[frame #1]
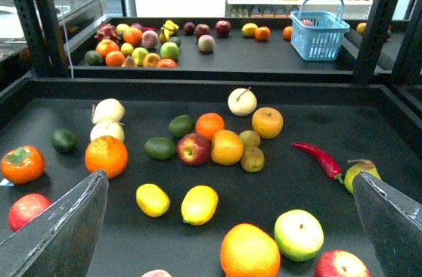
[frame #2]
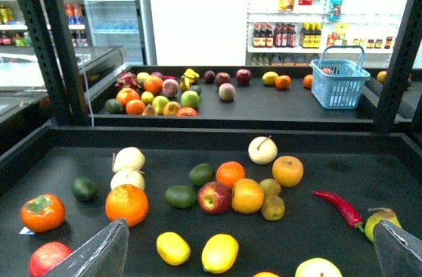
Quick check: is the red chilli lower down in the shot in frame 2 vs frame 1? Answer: Yes
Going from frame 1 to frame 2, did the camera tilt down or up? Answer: Up
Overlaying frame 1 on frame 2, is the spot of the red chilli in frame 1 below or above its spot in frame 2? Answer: Above
